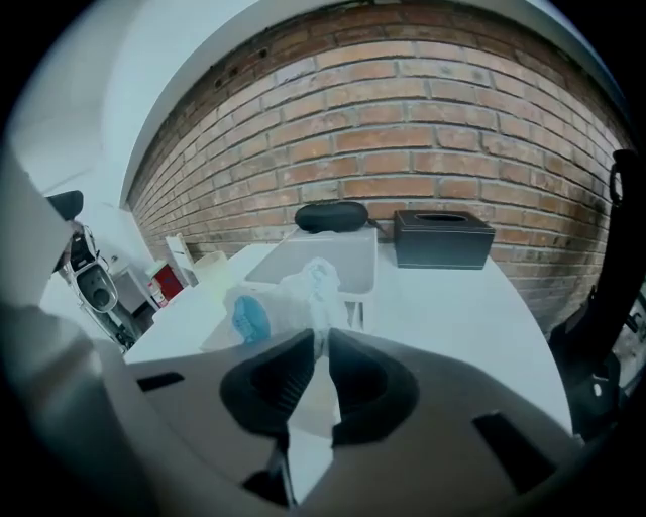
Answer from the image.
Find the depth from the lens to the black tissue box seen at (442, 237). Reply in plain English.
The black tissue box seen at (442, 237) sits 24.3 centimetres from the camera.
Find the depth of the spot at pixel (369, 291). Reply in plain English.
The spot at pixel (369, 291) sits 16.1 centimetres from the camera.
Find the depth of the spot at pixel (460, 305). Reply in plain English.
The spot at pixel (460, 305) sits 19.5 centimetres from the camera.
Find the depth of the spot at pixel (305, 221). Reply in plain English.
The spot at pixel (305, 221) sits 31.6 centimetres from the camera.
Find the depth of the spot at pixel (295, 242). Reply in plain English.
The spot at pixel (295, 242) sits 31.1 centimetres from the camera.
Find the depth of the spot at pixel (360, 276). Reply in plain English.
The spot at pixel (360, 276) sits 19.0 centimetres from the camera.
